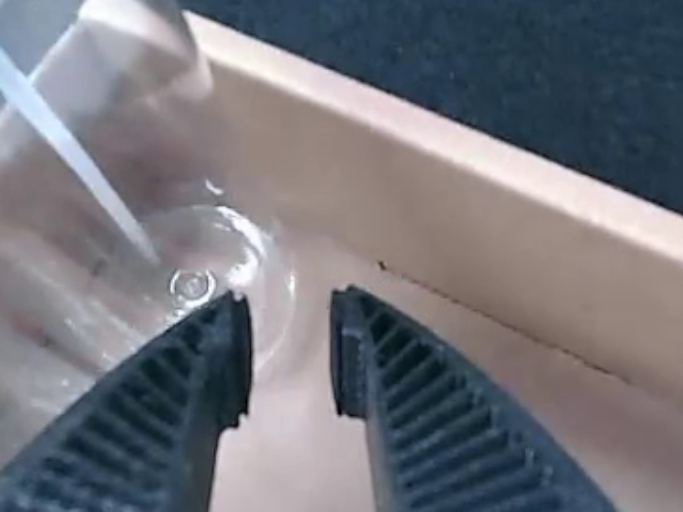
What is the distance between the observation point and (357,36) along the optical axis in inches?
7.13

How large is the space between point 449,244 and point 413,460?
0.167 feet

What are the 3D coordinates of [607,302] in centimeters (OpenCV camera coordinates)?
(4.1, 0.7, 13.1)

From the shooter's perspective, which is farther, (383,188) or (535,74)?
(535,74)

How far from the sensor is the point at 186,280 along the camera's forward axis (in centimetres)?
16.5

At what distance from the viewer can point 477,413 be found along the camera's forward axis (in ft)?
0.343

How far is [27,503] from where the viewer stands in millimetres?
91

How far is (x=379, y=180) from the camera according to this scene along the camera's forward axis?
5.29 inches

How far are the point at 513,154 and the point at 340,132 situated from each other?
0.086 ft

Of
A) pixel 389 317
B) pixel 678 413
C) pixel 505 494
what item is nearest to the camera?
pixel 505 494

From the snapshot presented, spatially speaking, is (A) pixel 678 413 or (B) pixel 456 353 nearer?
(B) pixel 456 353

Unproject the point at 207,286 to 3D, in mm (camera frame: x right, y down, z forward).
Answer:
(-26, 6, 166)

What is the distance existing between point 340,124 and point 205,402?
0.044m

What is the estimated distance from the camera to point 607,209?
0.367 feet

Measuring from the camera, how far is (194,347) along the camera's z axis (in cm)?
11.7

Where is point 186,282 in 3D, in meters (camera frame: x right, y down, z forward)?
(-0.030, 0.005, 0.165)

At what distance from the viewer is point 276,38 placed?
183mm

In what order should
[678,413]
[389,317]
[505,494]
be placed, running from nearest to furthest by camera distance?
[505,494] → [389,317] → [678,413]

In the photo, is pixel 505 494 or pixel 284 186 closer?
pixel 505 494

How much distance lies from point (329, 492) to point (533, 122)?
81 mm

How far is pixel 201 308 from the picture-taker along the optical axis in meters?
0.125

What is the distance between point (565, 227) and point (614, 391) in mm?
50

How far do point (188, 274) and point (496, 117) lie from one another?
6.9cm
